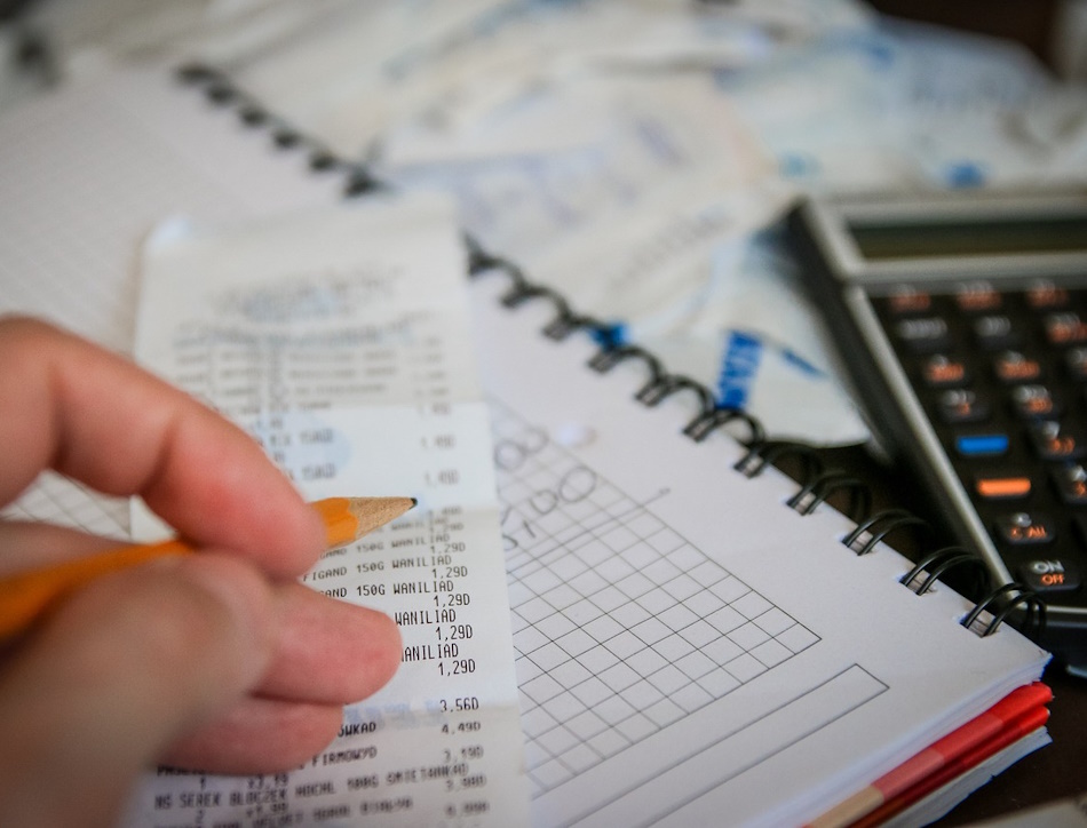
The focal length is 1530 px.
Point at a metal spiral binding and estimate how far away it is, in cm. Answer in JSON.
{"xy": [657, 379], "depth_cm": 25.7}
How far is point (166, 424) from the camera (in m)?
0.19
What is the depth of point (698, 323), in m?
0.29
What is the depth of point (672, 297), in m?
0.29
